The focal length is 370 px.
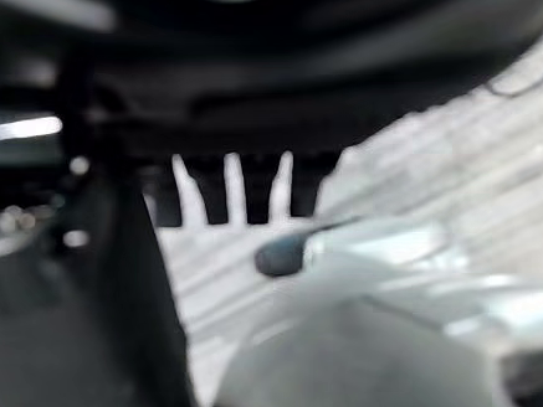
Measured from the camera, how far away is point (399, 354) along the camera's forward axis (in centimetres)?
8.7

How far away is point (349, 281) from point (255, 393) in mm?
53

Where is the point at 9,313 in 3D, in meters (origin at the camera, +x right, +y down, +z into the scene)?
(-0.039, 0.016, 0.053)

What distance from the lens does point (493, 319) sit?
8.6cm

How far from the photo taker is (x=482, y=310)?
9.0cm

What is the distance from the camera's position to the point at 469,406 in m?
0.067

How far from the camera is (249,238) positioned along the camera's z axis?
66.2 cm

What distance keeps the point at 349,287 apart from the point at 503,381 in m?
0.059

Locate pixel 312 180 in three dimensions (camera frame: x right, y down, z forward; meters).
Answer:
(0.012, -0.006, 0.109)

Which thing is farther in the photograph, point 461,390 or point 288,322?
point 288,322

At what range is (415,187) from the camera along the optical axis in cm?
57.8

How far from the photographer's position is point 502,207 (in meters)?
0.544

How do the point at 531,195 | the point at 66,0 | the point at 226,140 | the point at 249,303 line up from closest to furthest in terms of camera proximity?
the point at 66,0 → the point at 226,140 → the point at 531,195 → the point at 249,303

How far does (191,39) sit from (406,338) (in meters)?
0.081

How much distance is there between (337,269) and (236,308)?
547 mm

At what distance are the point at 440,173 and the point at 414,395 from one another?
1.802ft

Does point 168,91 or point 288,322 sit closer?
point 168,91

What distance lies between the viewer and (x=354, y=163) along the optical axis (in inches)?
24.01

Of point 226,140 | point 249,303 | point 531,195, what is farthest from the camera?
point 249,303

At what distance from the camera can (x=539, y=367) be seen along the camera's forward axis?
7.2cm

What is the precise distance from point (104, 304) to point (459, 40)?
6.4 cm

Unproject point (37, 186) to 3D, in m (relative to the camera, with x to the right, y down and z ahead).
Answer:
(-0.035, -0.003, 0.056)

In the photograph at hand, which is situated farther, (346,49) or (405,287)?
(405,287)
